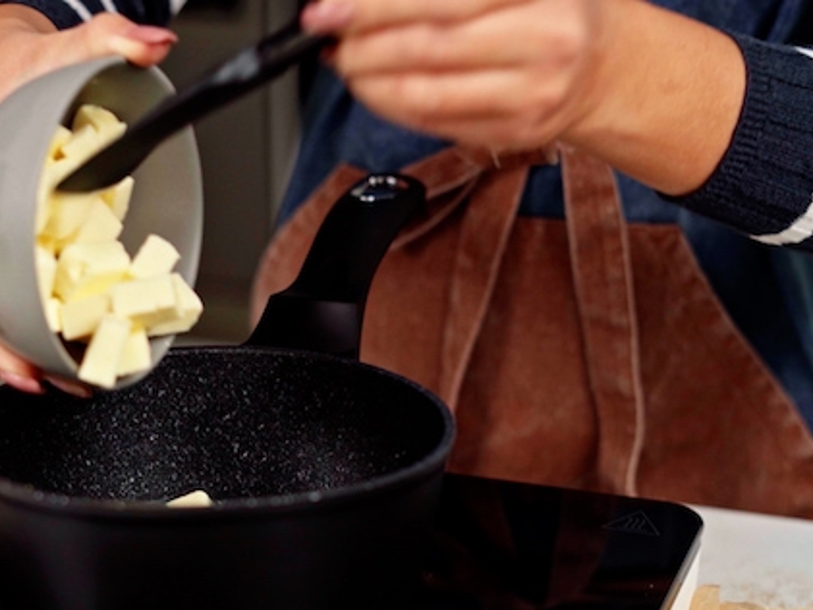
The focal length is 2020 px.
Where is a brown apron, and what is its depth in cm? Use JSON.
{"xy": [566, 375], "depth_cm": 102.1}
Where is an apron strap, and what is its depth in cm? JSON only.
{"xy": [607, 317], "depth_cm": 98.1}
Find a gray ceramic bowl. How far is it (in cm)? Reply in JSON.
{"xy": [14, 201], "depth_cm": 66.3}
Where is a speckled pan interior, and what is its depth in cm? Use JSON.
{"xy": [211, 429], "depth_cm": 81.0}
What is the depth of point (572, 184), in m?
0.964
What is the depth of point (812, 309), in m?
1.008
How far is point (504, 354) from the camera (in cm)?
102.9
